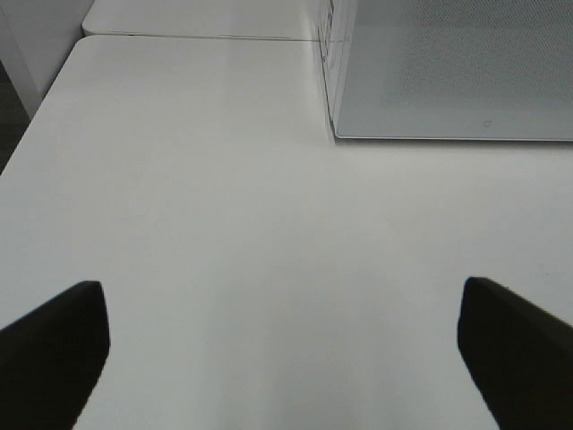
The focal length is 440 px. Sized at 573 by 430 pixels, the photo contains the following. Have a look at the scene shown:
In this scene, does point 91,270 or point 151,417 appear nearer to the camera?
point 151,417

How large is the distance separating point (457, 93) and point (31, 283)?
44.9cm

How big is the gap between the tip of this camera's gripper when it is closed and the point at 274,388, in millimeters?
251

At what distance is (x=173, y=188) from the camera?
1.551 ft

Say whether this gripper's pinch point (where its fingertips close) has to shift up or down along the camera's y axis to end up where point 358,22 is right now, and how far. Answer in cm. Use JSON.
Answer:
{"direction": "up", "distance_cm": 19.1}

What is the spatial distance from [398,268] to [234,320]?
16.0 cm

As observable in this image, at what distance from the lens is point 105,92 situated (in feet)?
1.89

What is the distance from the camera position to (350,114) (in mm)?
483

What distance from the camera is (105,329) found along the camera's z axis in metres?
0.12

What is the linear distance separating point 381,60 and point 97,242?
32.5cm

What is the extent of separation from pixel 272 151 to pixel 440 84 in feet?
0.64

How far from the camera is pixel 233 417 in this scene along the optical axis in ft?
1.08

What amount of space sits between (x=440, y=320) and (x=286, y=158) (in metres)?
0.24

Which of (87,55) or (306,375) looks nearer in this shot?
(306,375)

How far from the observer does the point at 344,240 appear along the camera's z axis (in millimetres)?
436

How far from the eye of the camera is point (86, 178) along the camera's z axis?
477 millimetres

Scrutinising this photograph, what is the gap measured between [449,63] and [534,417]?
405 mm

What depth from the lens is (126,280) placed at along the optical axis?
0.40 meters

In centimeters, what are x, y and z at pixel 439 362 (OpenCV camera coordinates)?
(12.5, 13.5, 36.1)

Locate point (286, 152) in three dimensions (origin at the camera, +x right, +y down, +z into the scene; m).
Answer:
(0.002, -0.050, 0.515)

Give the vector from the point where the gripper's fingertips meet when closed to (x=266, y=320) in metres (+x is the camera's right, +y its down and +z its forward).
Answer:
(-0.016, 0.075, 0.258)

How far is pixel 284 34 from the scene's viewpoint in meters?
0.69

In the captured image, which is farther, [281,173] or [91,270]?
[281,173]

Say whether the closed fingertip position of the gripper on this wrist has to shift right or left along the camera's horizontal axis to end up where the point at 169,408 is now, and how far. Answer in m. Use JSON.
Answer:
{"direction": "left", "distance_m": 0.085}

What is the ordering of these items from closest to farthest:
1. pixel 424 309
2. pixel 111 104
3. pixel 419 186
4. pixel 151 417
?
pixel 151 417, pixel 424 309, pixel 419 186, pixel 111 104

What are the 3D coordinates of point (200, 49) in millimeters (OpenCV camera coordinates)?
(-123, -214, 650)

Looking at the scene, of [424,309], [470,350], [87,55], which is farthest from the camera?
[87,55]
